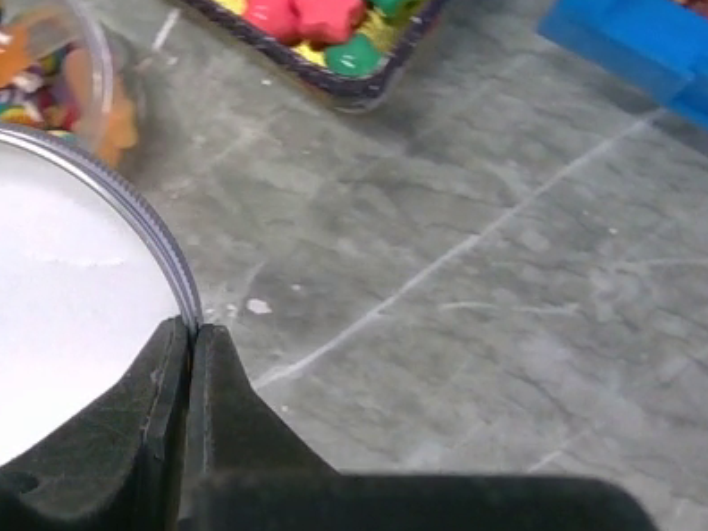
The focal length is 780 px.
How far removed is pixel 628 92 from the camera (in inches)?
10.95

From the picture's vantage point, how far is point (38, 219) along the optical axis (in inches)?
5.44

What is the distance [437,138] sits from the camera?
0.918ft

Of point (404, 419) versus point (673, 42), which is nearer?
point (673, 42)

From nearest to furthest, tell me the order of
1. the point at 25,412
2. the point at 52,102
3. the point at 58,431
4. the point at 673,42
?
the point at 58,431 < the point at 25,412 < the point at 673,42 < the point at 52,102

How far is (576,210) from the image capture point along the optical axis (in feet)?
0.917

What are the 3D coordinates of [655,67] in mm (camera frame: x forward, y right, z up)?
(228, 82, 55)

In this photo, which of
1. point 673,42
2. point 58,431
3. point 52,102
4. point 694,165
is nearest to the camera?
point 58,431

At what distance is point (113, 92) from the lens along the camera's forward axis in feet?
0.838

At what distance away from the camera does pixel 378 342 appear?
28.3 centimetres

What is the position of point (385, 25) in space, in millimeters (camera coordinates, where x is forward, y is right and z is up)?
(269, 10, 82)

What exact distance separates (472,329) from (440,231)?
0.036 meters

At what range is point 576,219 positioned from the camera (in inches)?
11.01

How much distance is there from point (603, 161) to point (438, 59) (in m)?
0.065

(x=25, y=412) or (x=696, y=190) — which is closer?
(x=25, y=412)

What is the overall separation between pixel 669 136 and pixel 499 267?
0.230 feet

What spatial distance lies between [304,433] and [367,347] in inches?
1.53

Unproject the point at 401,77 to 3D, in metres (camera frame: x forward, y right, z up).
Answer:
(0.279, 0.016, 0.067)

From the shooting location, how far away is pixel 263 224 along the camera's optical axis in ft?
0.926

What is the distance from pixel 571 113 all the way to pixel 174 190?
0.142 m

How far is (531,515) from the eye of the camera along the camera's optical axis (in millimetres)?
34

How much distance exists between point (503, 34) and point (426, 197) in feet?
0.203
